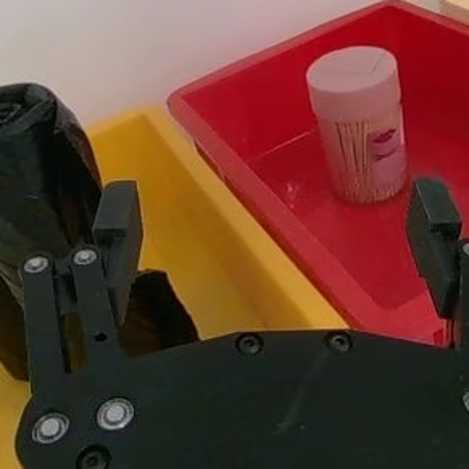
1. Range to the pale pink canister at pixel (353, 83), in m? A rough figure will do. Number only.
0.35
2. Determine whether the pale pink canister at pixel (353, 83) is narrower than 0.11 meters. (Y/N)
Y.
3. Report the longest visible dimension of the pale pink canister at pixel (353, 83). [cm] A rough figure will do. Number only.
9
